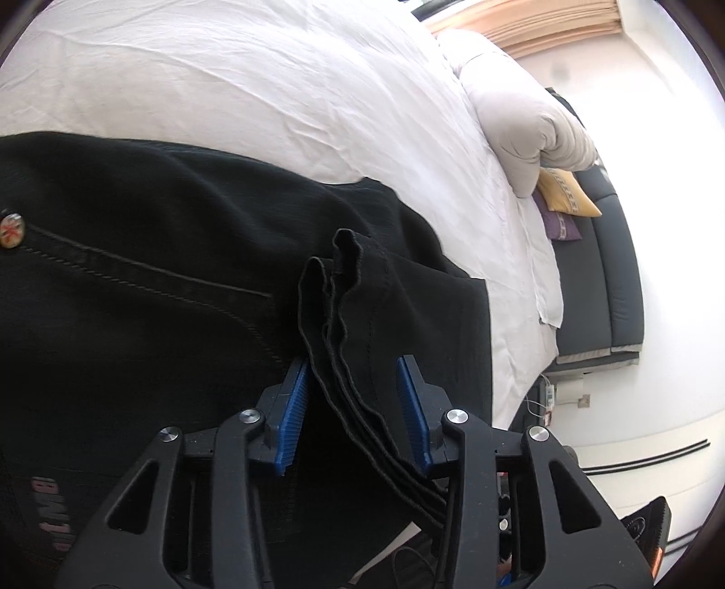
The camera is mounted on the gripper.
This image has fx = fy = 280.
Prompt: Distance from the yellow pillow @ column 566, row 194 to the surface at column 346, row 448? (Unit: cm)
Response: The distance is about 159.7 cm.

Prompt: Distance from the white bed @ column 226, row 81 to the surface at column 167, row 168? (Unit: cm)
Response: The distance is about 8.9 cm.

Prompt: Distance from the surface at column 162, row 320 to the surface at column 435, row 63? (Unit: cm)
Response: The distance is about 97.9 cm.

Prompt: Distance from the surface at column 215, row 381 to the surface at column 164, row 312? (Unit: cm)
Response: The distance is about 3.6 cm.

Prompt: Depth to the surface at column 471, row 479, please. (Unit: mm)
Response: Looks like 49 mm.

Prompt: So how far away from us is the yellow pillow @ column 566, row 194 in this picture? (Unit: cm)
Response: 111.7 cm or so.

